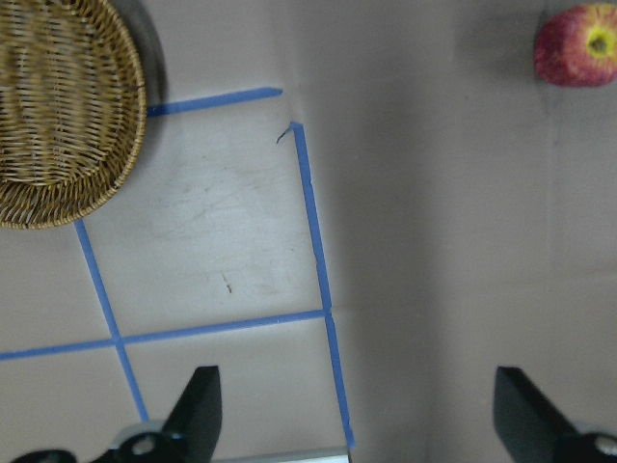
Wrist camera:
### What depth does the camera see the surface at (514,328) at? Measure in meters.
around 0.492 m

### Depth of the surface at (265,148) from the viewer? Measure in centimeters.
around 42.9 cm

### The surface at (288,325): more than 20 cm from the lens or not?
yes

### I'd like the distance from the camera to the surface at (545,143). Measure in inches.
around 16.9 in

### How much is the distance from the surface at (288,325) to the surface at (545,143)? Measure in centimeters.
around 31.9 cm

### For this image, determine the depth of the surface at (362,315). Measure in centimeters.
around 48.6 cm

